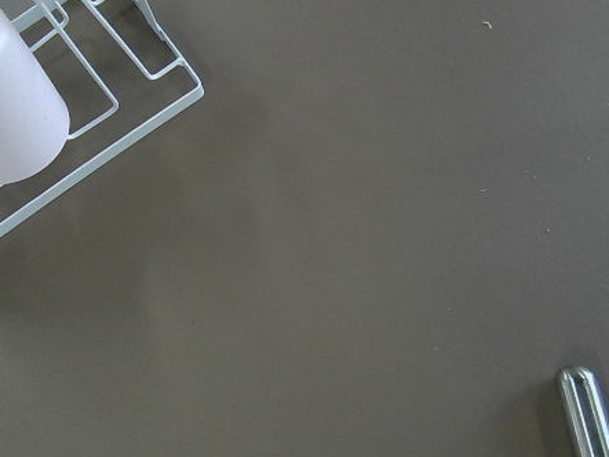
### What's the straight distance from the spot at pixel x=199, y=252 over to the spot at pixel x=422, y=157 (cm)?
16.6cm.

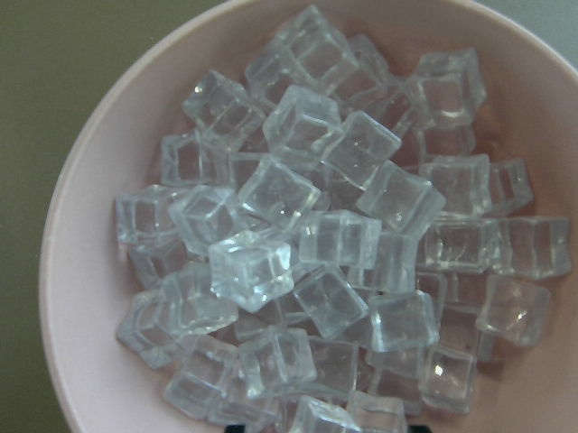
### What's the straight distance from the spot at pixel x=71, y=124 over to the spot at pixel x=136, y=118 (cm)?
11.4cm.

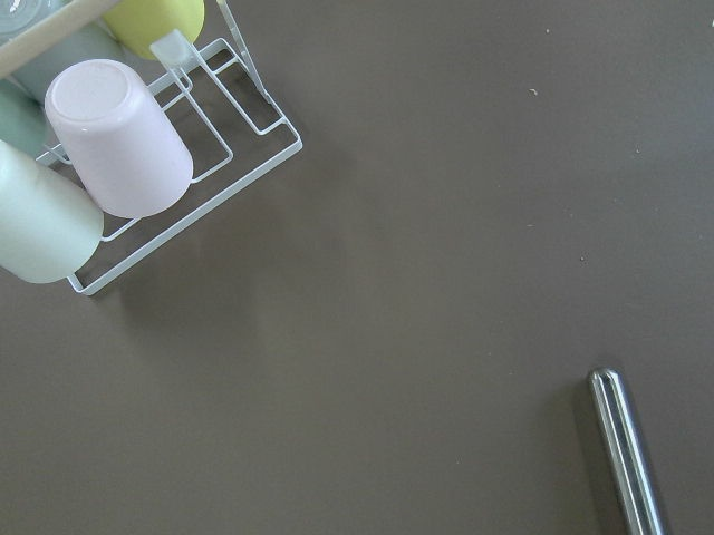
### What's the straight distance from the spot at pixel x=607, y=188 over to the spot at pixel x=179, y=443 (cm)?
40.6cm.

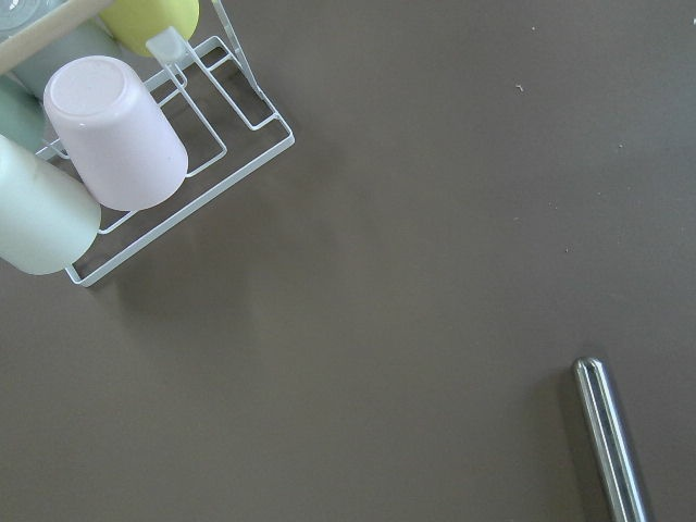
### What's the straight distance from the spot at pixel x=215, y=60 over to the spot at pixel x=271, y=133 (cm)?
9.6cm.

